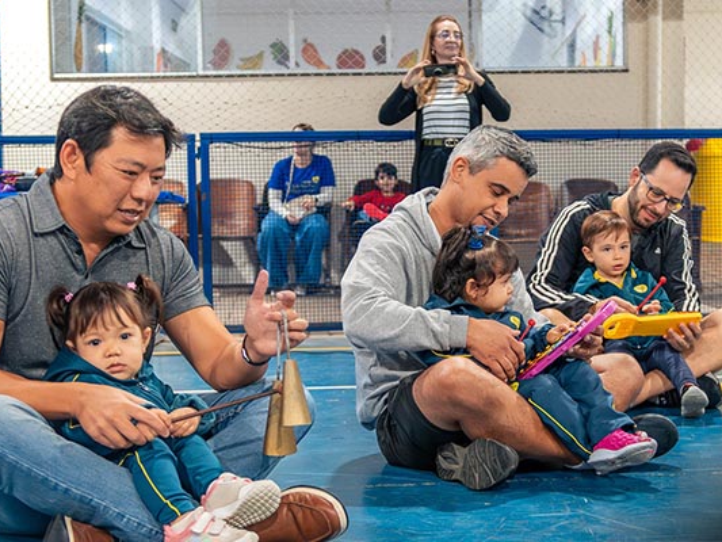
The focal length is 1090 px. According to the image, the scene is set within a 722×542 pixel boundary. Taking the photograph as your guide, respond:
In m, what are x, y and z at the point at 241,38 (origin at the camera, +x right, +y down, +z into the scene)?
(-1.20, -2.34, 10.97)

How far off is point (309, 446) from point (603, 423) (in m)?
1.13

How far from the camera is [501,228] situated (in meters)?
7.14

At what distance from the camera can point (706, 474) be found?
3.48 metres

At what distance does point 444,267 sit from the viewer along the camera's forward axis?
11.3ft

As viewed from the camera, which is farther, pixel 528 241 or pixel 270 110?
pixel 270 110

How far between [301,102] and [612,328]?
25.5 ft

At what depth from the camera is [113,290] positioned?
8.87 ft

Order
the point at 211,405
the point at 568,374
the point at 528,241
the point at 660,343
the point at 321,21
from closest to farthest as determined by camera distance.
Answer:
the point at 211,405, the point at 568,374, the point at 660,343, the point at 528,241, the point at 321,21

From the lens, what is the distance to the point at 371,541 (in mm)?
2819

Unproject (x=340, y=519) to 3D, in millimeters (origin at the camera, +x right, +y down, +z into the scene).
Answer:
(-49, 594, 2605)

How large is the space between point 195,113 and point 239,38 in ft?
2.87

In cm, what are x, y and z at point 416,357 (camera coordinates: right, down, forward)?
(18, 27, 345)

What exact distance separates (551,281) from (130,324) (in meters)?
2.30

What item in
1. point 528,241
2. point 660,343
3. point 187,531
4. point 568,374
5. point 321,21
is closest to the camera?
point 187,531

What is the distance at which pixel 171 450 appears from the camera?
264 centimetres

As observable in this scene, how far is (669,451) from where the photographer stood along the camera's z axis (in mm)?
3838

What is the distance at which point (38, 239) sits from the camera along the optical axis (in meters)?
2.72

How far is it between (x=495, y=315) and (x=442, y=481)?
0.56 metres

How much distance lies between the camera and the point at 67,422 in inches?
101

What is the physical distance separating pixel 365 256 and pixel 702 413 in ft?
5.85

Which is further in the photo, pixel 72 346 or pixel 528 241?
pixel 528 241

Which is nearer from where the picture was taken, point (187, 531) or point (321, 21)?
point (187, 531)
